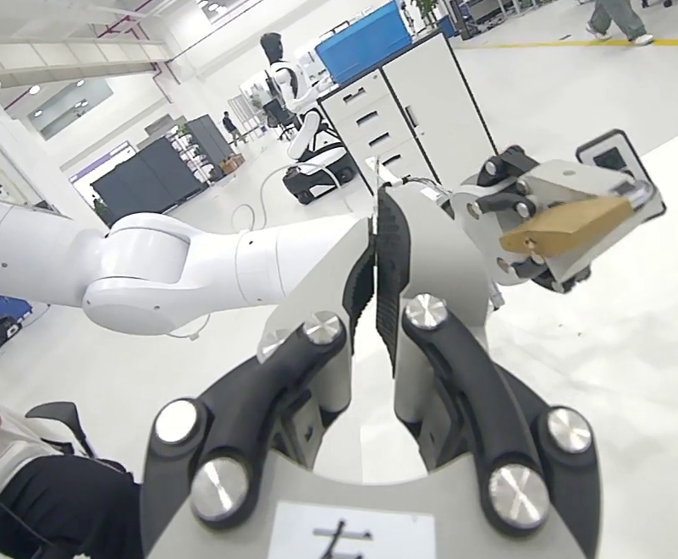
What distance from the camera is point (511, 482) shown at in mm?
68

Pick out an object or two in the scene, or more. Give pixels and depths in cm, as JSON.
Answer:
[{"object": "brass lock", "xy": [569, 225], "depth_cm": 18.9}]

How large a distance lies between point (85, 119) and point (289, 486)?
8018 mm

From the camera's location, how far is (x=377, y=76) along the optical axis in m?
1.87

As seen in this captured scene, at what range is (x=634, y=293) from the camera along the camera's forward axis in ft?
1.25

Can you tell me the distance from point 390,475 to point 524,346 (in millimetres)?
184

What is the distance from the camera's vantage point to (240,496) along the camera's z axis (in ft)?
0.22

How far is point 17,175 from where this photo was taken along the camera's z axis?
528.1cm

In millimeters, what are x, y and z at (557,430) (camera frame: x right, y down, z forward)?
(41, 28, 77)

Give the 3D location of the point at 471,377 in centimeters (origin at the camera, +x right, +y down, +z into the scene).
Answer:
(2.7, 1.9, 8.4)

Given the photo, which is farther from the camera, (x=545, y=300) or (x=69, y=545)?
(x=69, y=545)

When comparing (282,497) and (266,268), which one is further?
(266,268)

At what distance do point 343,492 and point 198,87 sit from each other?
7742mm

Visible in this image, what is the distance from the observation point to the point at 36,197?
17.723 feet

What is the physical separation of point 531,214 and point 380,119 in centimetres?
195.3

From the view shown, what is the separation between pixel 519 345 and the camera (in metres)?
0.42

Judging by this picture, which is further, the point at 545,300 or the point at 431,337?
the point at 545,300

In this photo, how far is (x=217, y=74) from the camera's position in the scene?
6.51 metres
